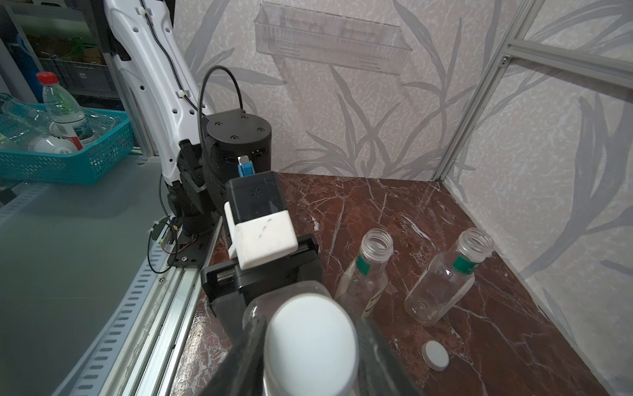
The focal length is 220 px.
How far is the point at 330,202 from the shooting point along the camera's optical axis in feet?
2.152

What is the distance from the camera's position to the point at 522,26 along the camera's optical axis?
55.5cm

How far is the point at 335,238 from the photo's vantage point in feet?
1.838

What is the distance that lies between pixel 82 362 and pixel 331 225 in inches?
19.73

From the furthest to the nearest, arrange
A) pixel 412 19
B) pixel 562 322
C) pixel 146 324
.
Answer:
pixel 412 19 > pixel 562 322 > pixel 146 324

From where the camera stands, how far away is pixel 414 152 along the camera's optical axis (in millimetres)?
793

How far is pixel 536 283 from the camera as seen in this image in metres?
0.520

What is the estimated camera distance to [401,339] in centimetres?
40.1

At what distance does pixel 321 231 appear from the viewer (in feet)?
1.870

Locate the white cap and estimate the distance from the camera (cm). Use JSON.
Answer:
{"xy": [310, 337], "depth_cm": 7.6}

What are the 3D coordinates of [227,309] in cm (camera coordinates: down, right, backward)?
(7.3, -5.9, -16.0)

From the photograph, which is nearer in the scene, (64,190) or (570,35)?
(570,35)

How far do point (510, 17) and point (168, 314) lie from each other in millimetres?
996

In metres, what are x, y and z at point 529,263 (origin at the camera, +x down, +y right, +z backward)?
(0.143, 0.533, -0.536)

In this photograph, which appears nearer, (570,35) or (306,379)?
(306,379)

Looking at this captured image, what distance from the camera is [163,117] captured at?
0.281 meters

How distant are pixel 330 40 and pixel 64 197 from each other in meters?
0.760

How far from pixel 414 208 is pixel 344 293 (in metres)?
0.424
